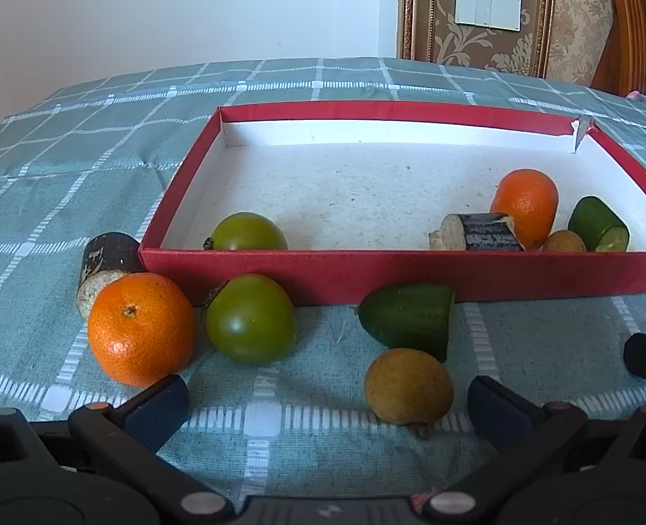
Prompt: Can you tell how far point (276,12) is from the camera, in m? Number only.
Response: 0.728

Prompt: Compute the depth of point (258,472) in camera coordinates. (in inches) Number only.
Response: 4.9

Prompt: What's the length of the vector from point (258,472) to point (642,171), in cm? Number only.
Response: 30.5

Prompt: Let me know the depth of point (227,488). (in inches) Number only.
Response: 4.7

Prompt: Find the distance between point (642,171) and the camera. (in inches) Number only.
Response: 9.3

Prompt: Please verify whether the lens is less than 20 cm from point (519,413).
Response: yes

